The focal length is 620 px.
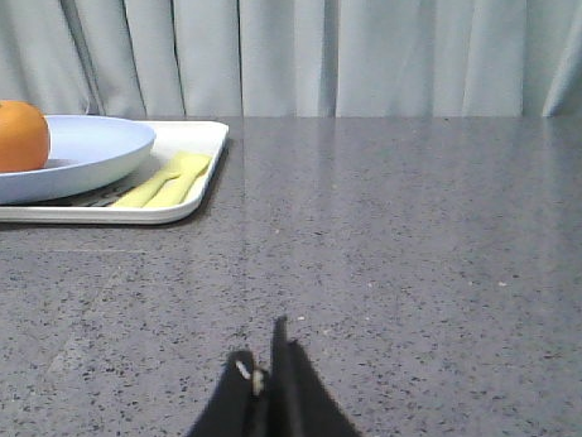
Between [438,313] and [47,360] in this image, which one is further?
[438,313]

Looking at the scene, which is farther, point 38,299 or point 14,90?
point 14,90

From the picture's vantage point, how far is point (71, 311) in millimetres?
325

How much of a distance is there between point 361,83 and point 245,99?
0.459 ft

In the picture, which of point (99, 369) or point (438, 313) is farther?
point (438, 313)

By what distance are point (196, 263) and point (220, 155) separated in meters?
0.236

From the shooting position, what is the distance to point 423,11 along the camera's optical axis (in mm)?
707

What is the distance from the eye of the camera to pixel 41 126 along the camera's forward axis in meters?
0.485

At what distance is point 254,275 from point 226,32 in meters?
0.441

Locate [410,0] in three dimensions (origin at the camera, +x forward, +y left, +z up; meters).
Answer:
(0.700, -0.131, 0.240)

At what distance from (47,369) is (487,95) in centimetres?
59.7

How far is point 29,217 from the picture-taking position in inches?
16.74

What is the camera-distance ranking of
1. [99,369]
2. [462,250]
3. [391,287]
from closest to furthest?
[99,369] → [391,287] → [462,250]

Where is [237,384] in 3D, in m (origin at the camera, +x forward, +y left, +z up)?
(0.096, 0.008, -0.026)

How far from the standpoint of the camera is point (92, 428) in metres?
0.242

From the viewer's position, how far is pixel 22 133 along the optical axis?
1.538ft

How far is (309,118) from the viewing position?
2.422 feet

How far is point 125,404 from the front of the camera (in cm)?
25.6

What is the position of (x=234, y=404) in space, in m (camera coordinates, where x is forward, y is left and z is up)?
(0.090, 0.008, -0.027)

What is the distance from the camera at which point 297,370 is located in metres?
0.101

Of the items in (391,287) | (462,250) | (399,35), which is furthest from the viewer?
(399,35)

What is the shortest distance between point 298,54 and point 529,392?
1.809 feet

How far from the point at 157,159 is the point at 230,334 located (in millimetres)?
305
